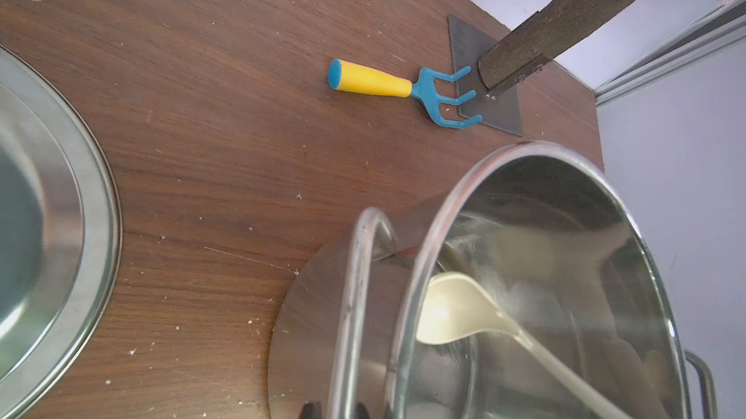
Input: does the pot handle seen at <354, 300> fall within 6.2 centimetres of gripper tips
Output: Yes
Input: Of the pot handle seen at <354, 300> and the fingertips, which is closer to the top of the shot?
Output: The pot handle seen at <354, 300>
